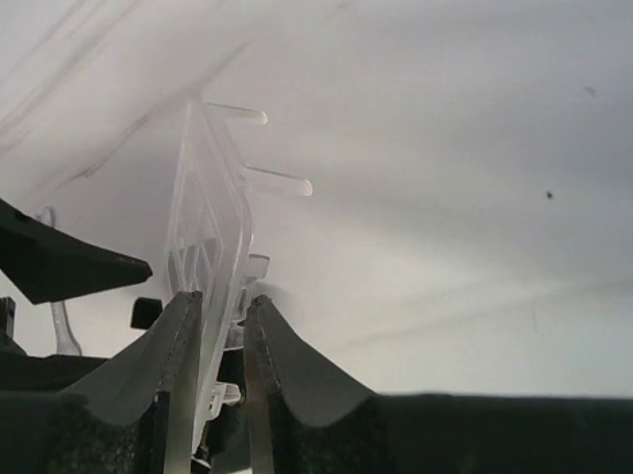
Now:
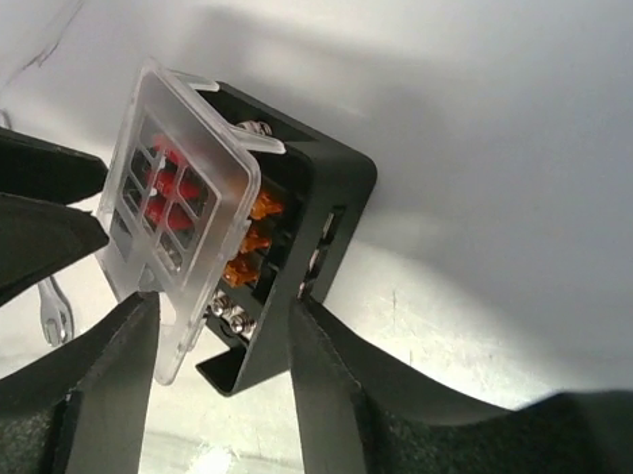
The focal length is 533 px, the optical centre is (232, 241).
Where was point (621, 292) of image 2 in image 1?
[407, 293]
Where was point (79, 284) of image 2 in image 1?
[92, 332]
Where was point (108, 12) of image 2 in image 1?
[143, 147]
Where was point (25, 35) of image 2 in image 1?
[77, 157]
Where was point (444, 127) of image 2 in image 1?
[330, 214]
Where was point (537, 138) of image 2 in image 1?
[371, 219]
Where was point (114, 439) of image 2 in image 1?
on the gripper
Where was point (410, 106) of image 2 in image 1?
[314, 204]
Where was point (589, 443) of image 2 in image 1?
on the gripper
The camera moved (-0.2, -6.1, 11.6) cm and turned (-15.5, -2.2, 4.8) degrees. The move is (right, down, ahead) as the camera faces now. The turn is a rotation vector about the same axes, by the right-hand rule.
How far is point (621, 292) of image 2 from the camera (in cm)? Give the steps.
Match in image 1: (407, 293)
Lens distortion: small
With the camera's turn undone = (407, 293) rotated by (15.5, 2.2, -4.8) degrees = (430, 131)
Parallax in x = 430 − 621 = -191 px
Pixels from centre = 430 − 232 = 198 px
Depth = (focal length × move right − pixels from centre × move ahead) / parallax = (533 × (-0.2) − 198 × 11.6) / (-191) = (-106.6 − 2296.8) / (-191) = -2403.4 / (-191) = 12.6 cm
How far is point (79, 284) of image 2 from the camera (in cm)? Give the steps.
Match in image 1: (92, 332)
Lens distortion: small
With the camera's turn undone = (92, 332) rotated by (15.5, 2.2, -4.8) degrees = (117, 197)
Parallax in y = 197 − 284 = -87 px
Pixels from centre = 197 − 241 = -44 px
Depth = (focal length × move down − pixels from centre × move ahead) / parallax = (533 × (-6.1) − (-44) × 11.6) / (-87) = (-3251.3 − (-510.4)) / (-87) = -2740.9 / (-87) = 31.5 cm
